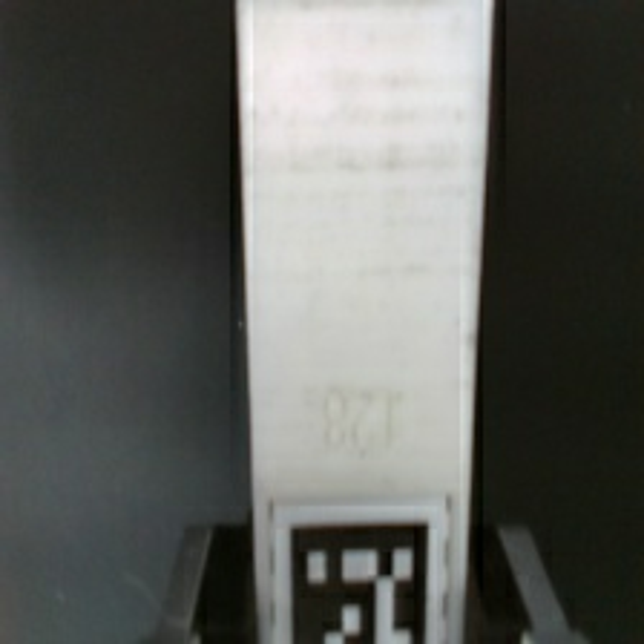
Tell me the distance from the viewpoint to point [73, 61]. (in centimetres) It's 8.9 cm away.
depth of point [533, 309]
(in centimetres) About 11.8 cm from the camera.
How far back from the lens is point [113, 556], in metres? About 0.114 m from the camera.
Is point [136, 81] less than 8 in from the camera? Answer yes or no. yes
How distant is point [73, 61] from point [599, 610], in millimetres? About 169 mm apart.
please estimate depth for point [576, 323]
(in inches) 4.8 in from the camera.
